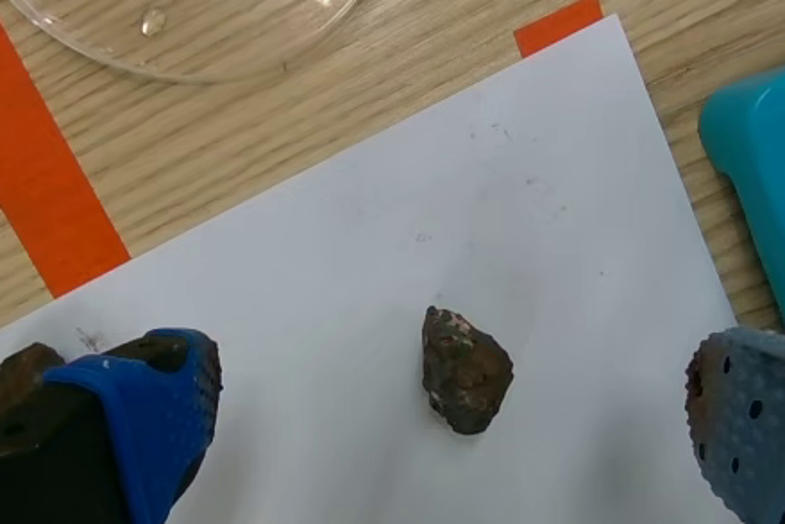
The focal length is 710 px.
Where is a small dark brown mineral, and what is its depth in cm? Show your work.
Pixel: (467, 371)
Edge pixels: (467, 321), (467, 433)
Apparent span = 433 - 321 = 112 px
True span ≈ 2.5 cm
Depth = focal length · true span / apparent span = 710 · 2.5 / 112 = 15.8 cm
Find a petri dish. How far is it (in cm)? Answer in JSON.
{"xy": [158, 13], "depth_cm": 14.6}
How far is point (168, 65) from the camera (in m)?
0.15
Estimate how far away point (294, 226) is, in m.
0.15
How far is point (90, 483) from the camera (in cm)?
8.8
